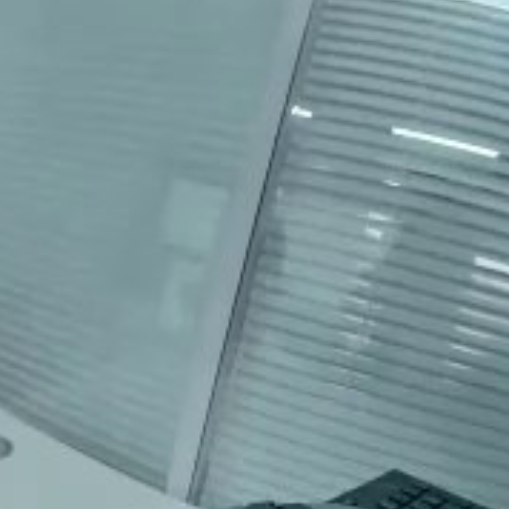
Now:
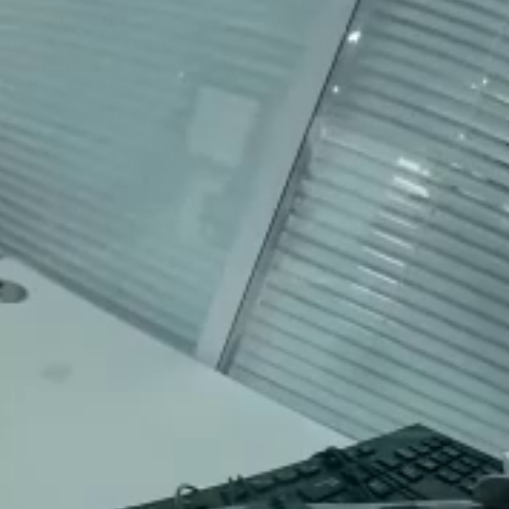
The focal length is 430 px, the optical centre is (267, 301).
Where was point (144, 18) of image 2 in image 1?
[101, 130]
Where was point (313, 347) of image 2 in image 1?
[295, 418]
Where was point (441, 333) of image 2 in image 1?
[410, 394]
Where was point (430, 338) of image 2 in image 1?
[400, 400]
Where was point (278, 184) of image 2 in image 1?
[242, 277]
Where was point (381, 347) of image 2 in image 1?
[357, 412]
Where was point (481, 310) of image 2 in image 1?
[444, 369]
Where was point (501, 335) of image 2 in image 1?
[467, 389]
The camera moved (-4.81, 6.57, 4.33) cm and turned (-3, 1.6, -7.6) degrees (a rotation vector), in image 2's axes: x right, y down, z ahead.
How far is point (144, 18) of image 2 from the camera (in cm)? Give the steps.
In image 1: (101, 130)
Lens distortion: too large to triangulate
Depth by eye ≈ 46.1 cm
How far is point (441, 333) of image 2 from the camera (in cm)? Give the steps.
In image 1: (410, 394)
Lens distortion: too large to triangulate
Depth by eye ≈ 43.4 cm
